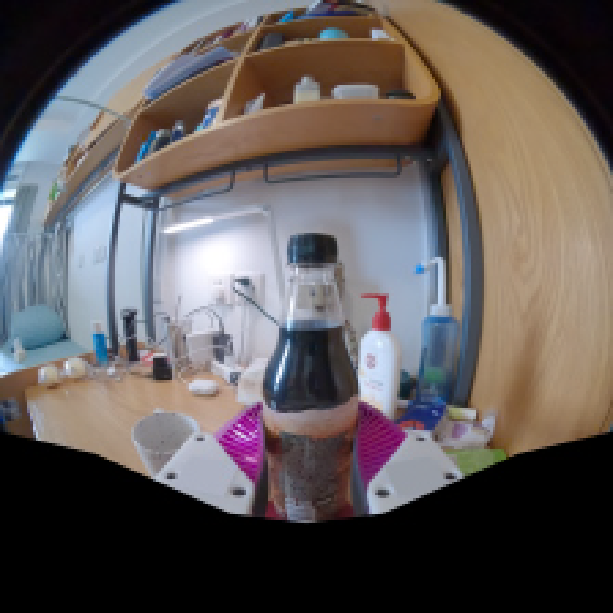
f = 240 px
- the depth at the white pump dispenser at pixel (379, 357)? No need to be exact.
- 326 mm
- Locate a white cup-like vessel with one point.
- (165, 439)
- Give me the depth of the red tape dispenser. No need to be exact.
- Not in this picture
